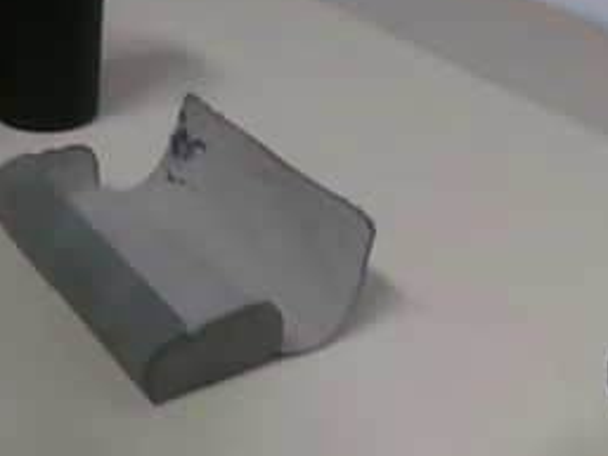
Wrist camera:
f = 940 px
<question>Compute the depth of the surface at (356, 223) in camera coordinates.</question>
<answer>0.370 meters</answer>
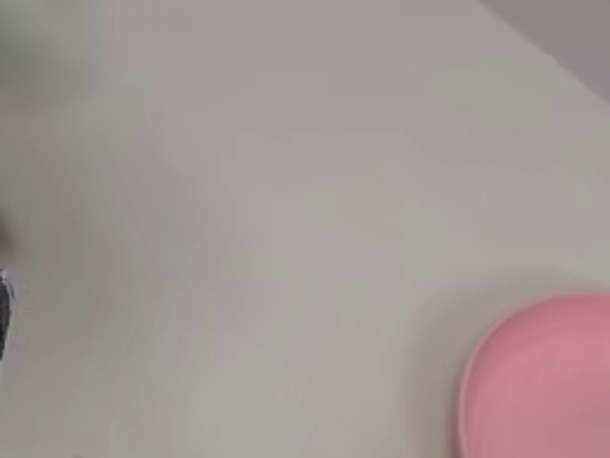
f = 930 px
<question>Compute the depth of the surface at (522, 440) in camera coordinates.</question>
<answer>0.319 meters</answer>
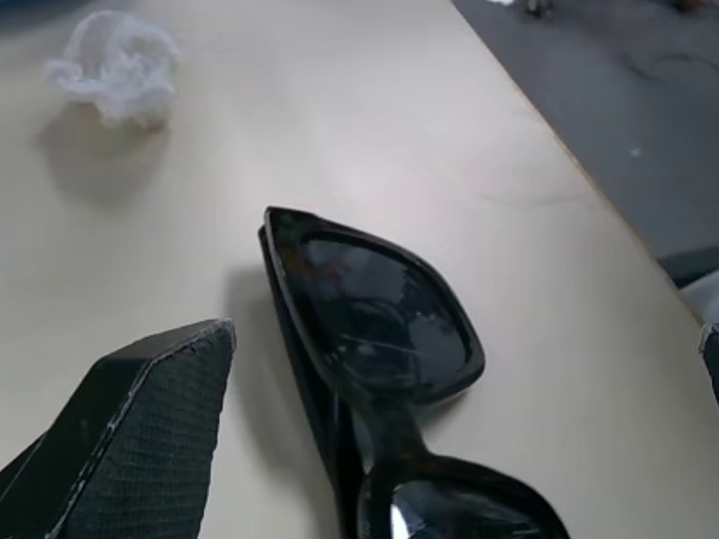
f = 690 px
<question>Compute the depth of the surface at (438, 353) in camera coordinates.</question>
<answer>0.175 meters</answer>
